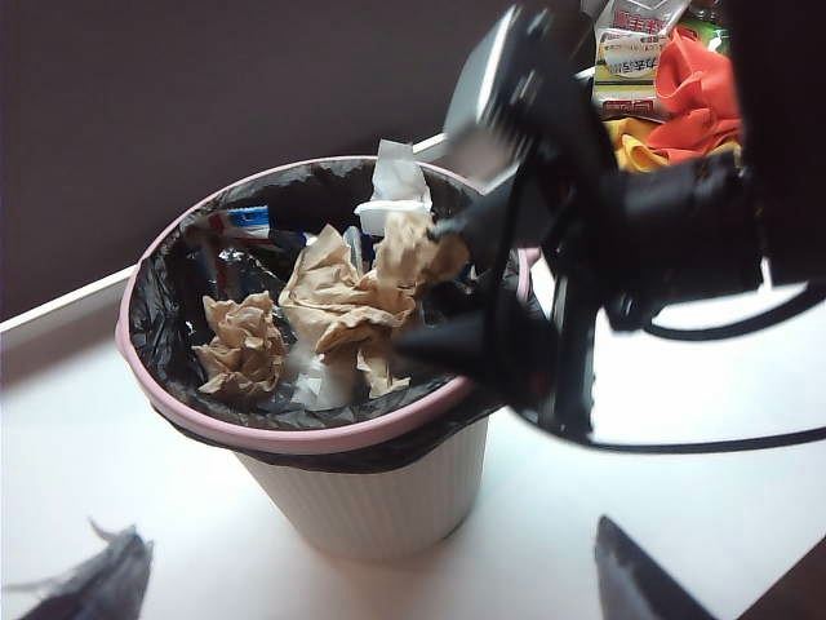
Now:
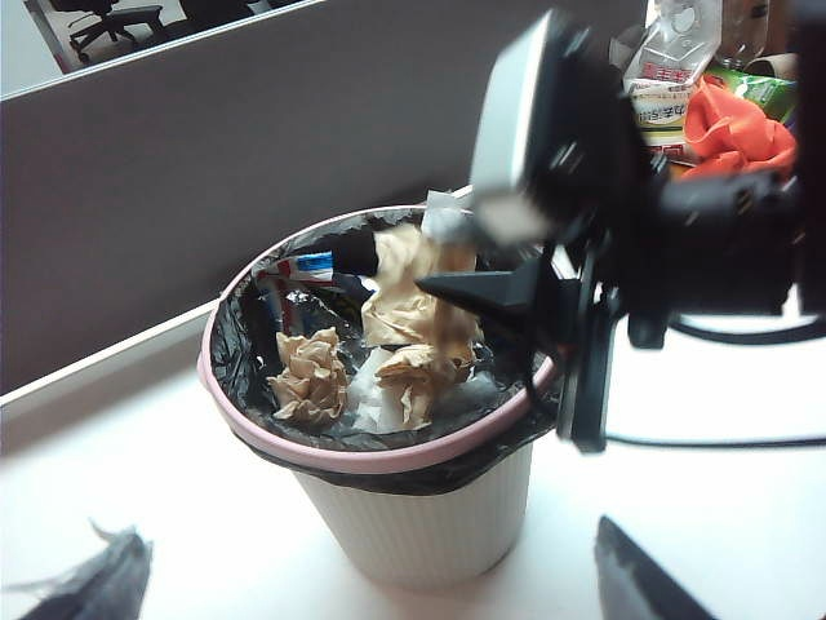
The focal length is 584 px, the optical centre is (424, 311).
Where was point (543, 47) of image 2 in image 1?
moved
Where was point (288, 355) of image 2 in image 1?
[216, 322]
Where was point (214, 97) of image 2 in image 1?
[147, 30]
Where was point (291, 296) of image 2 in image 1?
[223, 254]
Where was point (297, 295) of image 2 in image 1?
[231, 253]
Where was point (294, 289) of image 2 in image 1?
[228, 247]
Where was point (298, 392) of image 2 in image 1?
[227, 363]
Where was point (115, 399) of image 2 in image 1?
[47, 362]
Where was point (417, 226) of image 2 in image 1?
[368, 178]
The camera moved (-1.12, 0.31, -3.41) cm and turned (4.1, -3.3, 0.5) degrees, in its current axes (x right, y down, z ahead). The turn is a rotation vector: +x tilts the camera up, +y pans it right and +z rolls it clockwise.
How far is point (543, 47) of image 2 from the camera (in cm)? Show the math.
Same point in image 1: it moved, so can't triangulate
Depth by eye ~ 17.0 cm
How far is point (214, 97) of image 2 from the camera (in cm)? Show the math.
Same point in image 1: (147, 30)
Lens distortion: small
Corrected for the turn = (147, 30) rotated by (-4.1, 3.3, -0.5) degrees = (193, 88)
Shift in x = 193 - 214 = -21 px
Pixels from centre = 193 - 424 = -231 px
Depth = (focal length * move right - pixels from centre * move ahead) / shift = (584 * (-1.12) - (-231) * (-3.41)) / (-21) = (-654.08 - 787.71) / (-21) = -1441.79 / (-21) = 68.7 cm
